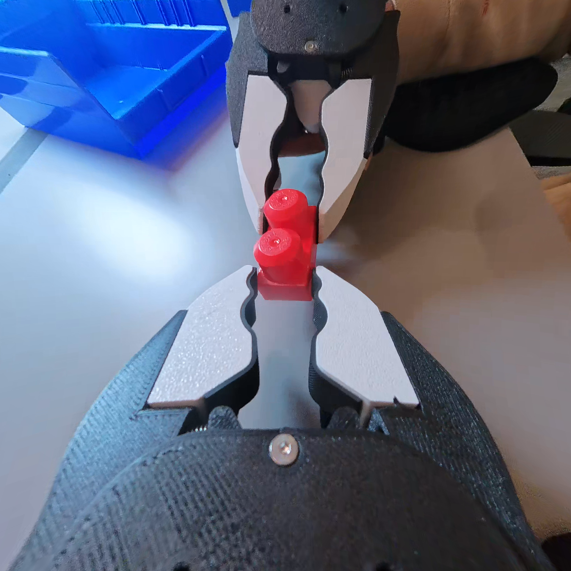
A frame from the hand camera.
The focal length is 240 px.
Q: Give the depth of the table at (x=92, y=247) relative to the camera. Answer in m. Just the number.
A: 0.230
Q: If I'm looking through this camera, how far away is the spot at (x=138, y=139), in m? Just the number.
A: 0.256
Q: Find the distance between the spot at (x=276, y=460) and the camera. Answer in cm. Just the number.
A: 4.9
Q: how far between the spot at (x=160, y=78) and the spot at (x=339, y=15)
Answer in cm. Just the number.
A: 22.2
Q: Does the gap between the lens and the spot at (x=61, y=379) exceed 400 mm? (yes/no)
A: No.
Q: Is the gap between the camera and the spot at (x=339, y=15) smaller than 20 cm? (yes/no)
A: Yes.
